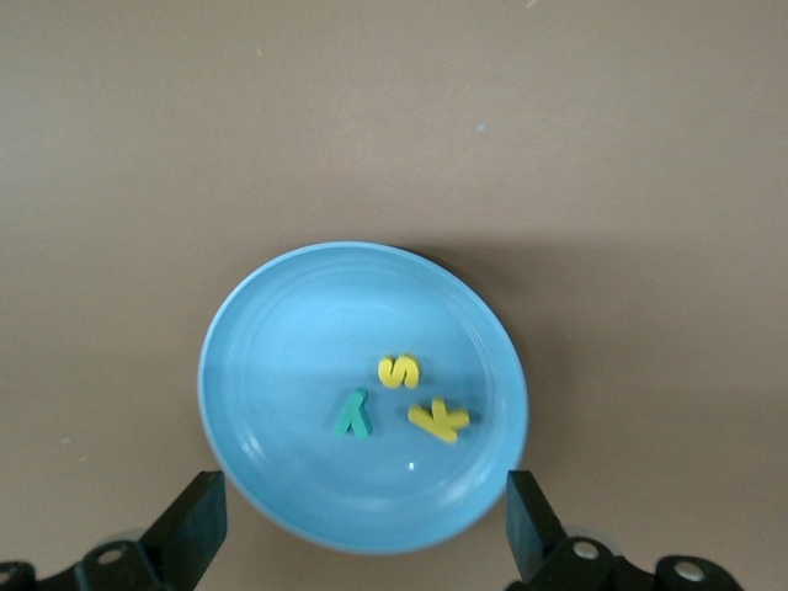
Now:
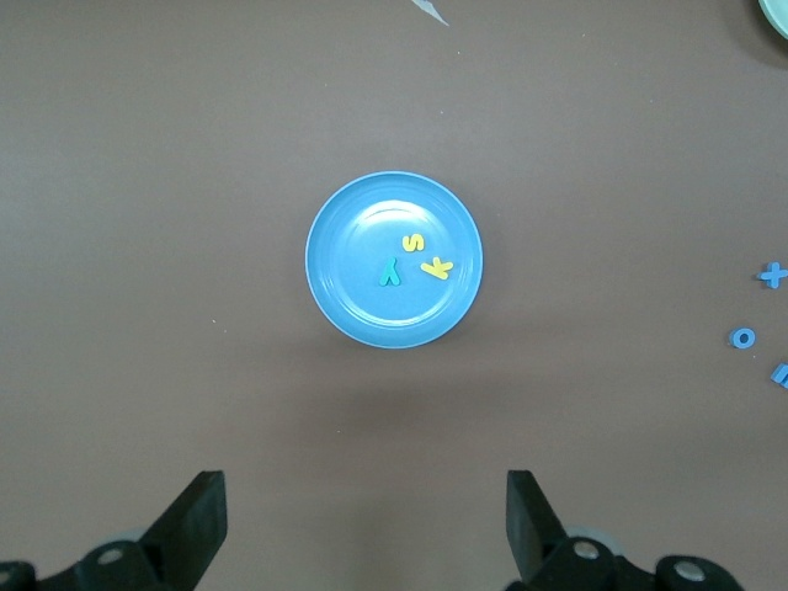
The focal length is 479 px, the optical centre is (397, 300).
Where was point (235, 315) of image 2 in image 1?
[97, 438]
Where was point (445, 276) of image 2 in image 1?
[452, 437]
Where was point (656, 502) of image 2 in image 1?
out of view
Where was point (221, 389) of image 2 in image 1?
[75, 543]
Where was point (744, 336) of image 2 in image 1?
out of view
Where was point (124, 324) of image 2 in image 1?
out of view
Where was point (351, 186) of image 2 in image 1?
[286, 260]
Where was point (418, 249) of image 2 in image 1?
[406, 384]
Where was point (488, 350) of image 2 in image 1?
hidden
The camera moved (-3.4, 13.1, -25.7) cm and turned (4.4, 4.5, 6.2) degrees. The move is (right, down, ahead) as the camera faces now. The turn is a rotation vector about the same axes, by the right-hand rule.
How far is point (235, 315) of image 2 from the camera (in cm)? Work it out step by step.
In image 1: (97, 438)
Lens distortion: small
Corrected for the turn = (97, 438) rotated by (-4.4, -4.5, -6.2) degrees = (52, 524)
Disparity in y = 524 - 315 = 209 px
Pixels from centre = 524 - 300 = 224 px
Depth = (focal length * move down - pixels from centre * move ahead) / disparity = (479 * 13.1 - 224 * (-25.7)) / 209 = (6274.9 - (-5756.8)) / 209 = 12031.7 / 209 = 57.6 cm
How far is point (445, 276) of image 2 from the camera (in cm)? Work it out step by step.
In image 1: (452, 437)
Lens distortion: small
Corrected for the turn = (452, 437) rotated by (-4.4, -4.5, -6.2) degrees = (432, 472)
Disparity in y = 472 - 276 = 196 px
Pixels from centre = 472 - 300 = 172 px
Depth = (focal length * move down - pixels from centre * move ahead) / disparity = (479 * 13.1 - 172 * (-25.7)) / 196 = (6274.9 - (-4420.4)) / 196 = 10695.3 / 196 = 54.6 cm
